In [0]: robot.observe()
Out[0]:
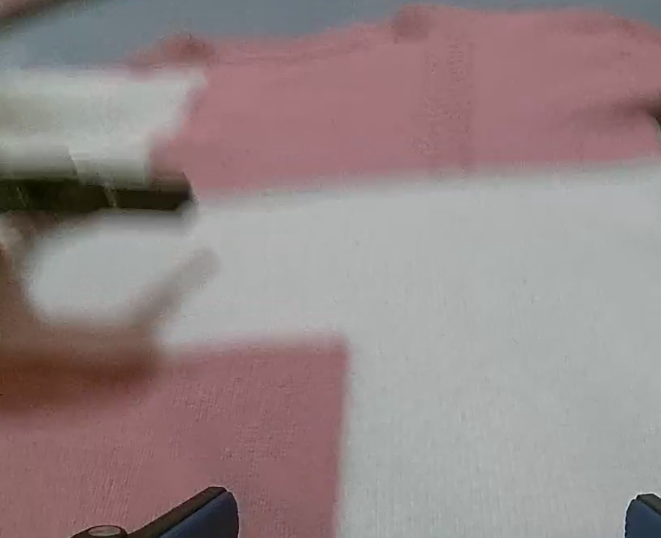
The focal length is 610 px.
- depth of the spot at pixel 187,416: 18.6 centimeters
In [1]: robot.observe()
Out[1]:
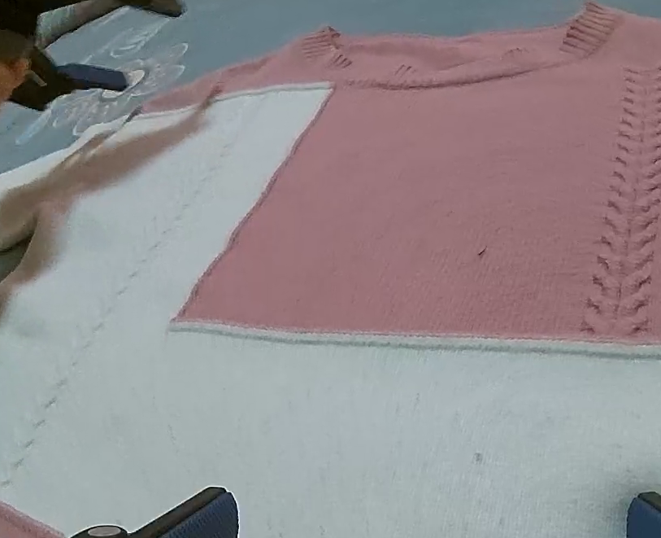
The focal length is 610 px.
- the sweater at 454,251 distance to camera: 22.0 centimeters
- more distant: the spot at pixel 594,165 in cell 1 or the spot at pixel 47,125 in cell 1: The spot at pixel 47,125 in cell 1
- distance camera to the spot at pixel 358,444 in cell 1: 17.2 centimeters
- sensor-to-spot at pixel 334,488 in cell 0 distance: 15.6 centimeters
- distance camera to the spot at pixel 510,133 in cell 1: 26.8 centimeters
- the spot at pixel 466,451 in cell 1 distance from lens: 15.7 centimeters
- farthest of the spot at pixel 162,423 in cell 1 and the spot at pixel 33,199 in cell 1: The spot at pixel 33,199 in cell 1
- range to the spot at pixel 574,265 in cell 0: 20.8 centimeters
